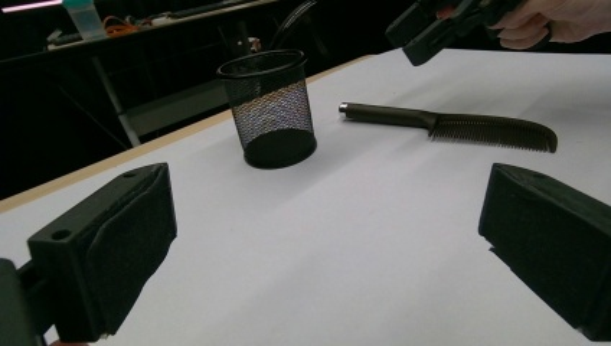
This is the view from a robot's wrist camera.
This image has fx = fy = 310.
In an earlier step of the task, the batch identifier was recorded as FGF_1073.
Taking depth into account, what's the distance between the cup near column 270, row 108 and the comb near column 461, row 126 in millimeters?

199

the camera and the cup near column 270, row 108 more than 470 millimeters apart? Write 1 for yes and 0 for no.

0

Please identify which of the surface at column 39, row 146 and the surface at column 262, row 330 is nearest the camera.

surface at column 262, row 330

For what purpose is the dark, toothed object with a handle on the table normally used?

It is normally used for combing and tidying hair.

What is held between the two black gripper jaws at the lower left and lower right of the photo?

Nothing

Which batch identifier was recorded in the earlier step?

The batch identifier recorded in the earlier step was FGF_1073.

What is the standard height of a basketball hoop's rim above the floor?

The rim of a standard basketball hoop is 10 feet, or about 3.05 metres, above the floor.

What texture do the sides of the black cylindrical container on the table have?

An open mesh texture

